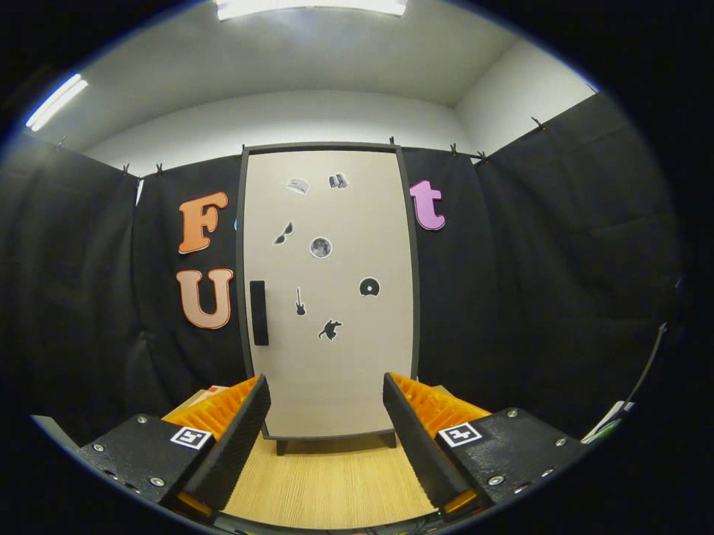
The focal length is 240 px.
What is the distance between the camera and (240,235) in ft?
1.31

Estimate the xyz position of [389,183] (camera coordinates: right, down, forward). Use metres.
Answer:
(0.068, -0.192, 0.457)

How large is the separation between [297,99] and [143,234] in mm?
1310

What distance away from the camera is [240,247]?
0.40m

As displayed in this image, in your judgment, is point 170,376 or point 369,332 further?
point 170,376

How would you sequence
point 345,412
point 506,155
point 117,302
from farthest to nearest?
1. point 506,155
2. point 117,302
3. point 345,412

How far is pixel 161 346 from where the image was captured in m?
0.83

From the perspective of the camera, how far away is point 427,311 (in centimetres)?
106.5

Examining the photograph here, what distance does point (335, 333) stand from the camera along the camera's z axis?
418 millimetres

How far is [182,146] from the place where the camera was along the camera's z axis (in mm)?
1027

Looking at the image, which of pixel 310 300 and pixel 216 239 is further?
pixel 216 239

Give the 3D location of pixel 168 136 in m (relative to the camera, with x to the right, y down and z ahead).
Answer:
(-1.202, -1.051, 1.018)

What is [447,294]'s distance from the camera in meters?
1.08

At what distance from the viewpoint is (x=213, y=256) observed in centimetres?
93.3

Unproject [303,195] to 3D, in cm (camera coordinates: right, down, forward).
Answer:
(-9.6, -15.3, 42.5)

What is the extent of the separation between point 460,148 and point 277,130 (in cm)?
111.2

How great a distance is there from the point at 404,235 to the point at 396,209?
6.0 centimetres

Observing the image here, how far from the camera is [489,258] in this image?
3.612 ft

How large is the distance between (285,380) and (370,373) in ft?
0.53

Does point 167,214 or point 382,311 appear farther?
point 167,214

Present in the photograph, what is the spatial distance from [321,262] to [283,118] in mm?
1282

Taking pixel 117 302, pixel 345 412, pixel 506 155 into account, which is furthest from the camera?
pixel 506 155

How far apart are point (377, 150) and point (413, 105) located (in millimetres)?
1340
